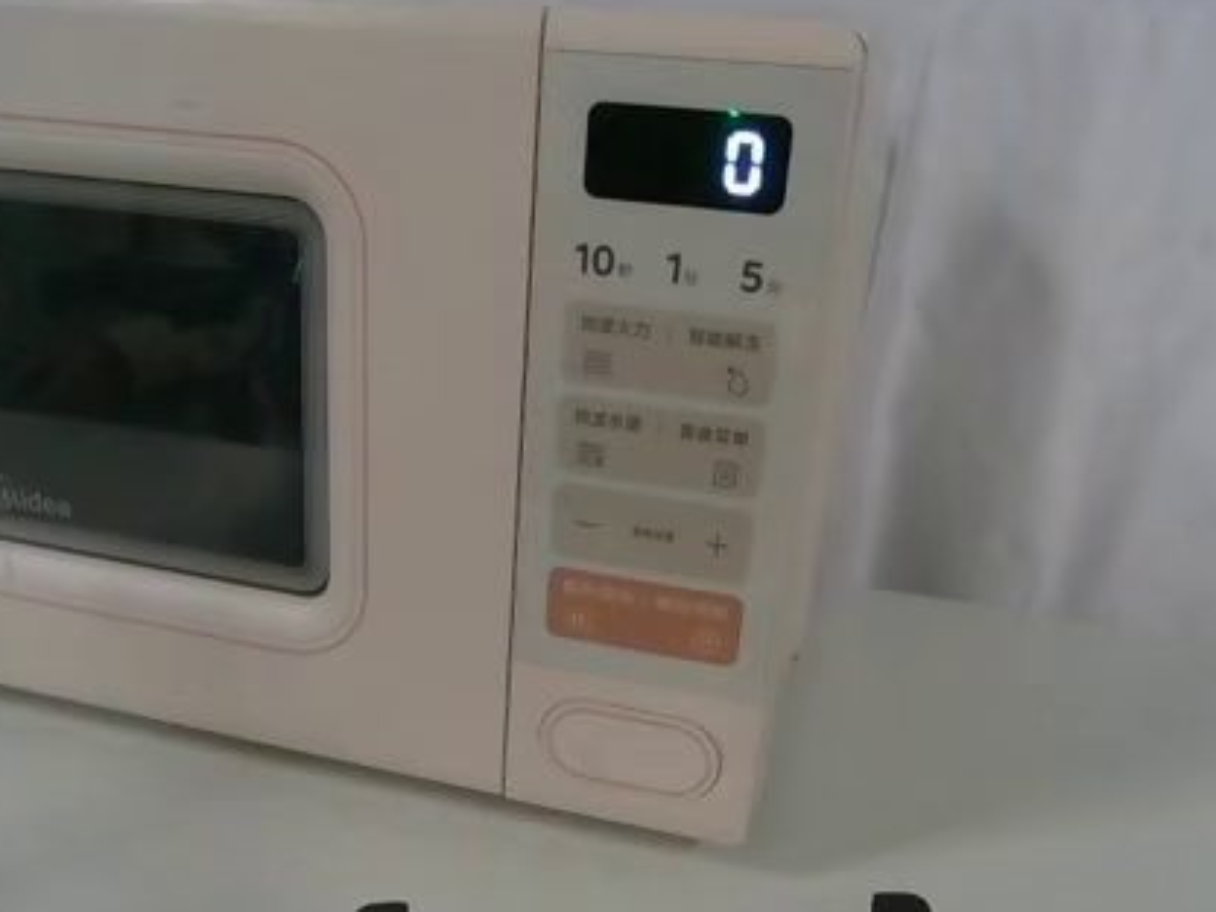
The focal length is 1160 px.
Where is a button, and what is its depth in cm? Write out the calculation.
Location: (638, 743)
Endpoints: (543, 735), (719, 763)
Span in the image = √((719 - 543)² + (763 - 735)²) = 178 px
True span ≈ 5.6 cm
Distance from the camera = focal length × true span / span in the image = 1160 × 5.6 / 178 = 36.5 cm
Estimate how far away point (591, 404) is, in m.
0.322
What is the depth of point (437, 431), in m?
0.338
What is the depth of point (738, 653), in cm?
33.8
